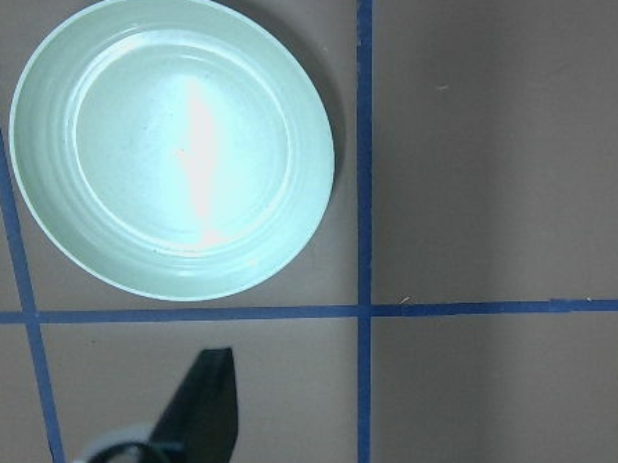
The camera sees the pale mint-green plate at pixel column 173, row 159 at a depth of 422 millimetres.
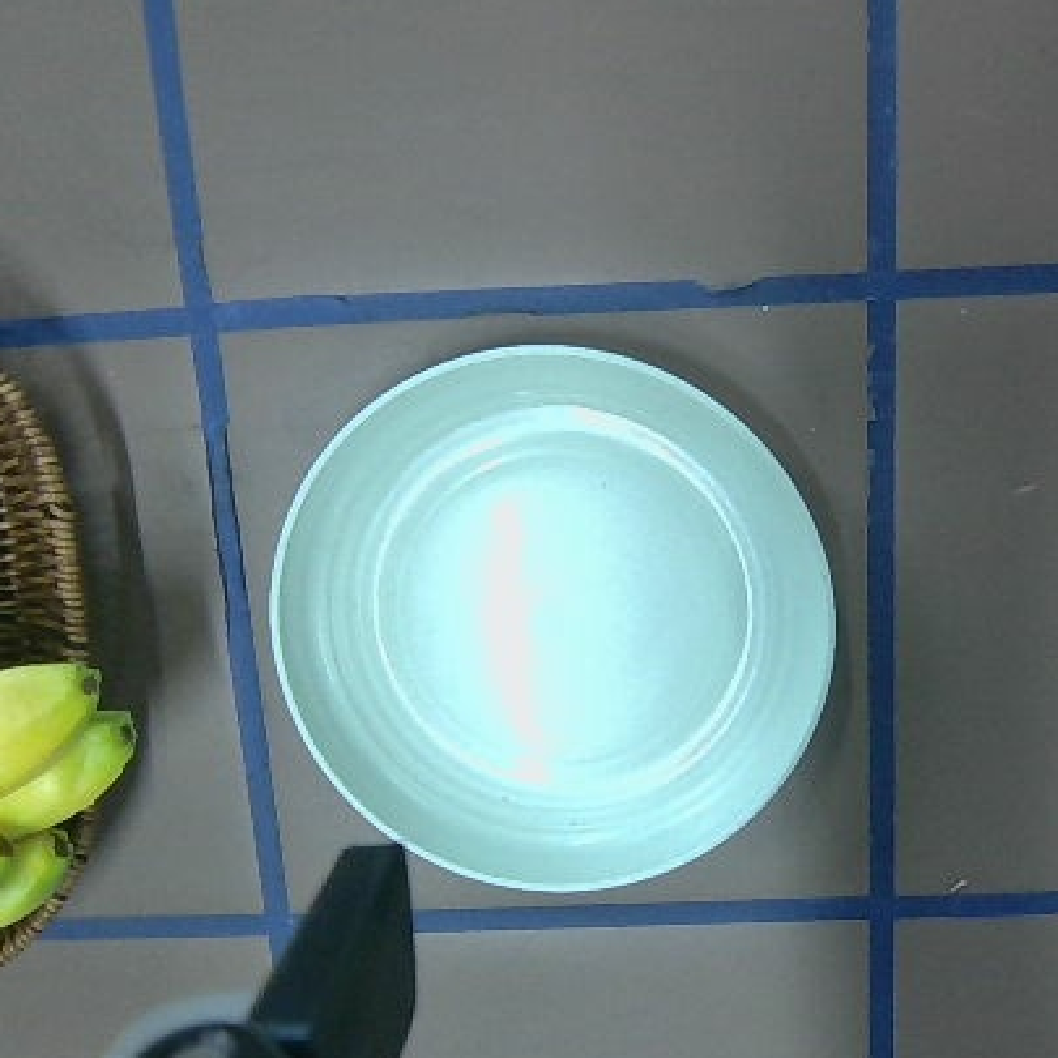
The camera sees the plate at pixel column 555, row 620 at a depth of 446 millimetres.
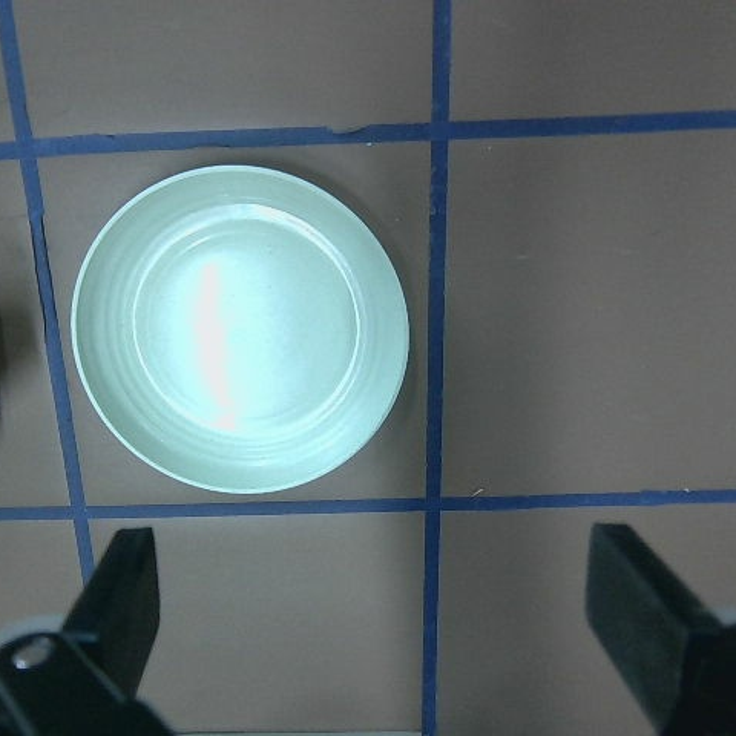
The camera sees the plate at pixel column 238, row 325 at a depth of 437 millimetres.
